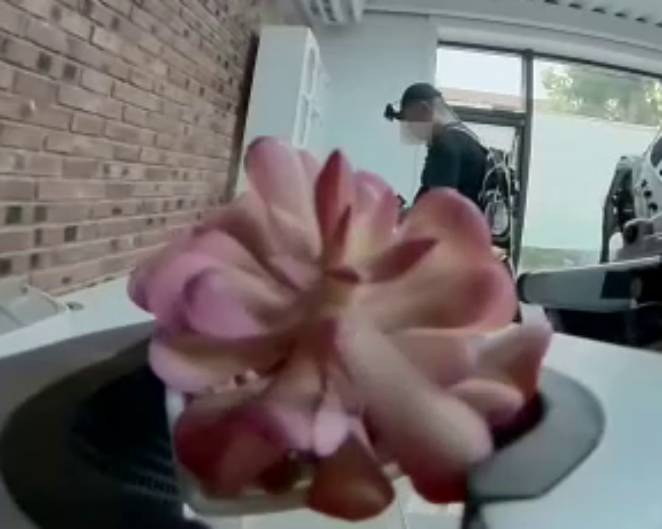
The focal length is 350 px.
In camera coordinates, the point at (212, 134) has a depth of 140.5 cm.
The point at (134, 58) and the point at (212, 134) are 60.9 cm apart.
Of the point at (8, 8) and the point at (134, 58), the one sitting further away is the point at (134, 58).
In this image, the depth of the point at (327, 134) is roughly 271.8 cm.
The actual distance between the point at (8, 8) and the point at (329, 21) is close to 272.9 cm.
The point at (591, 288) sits 21.7 cm from the camera.
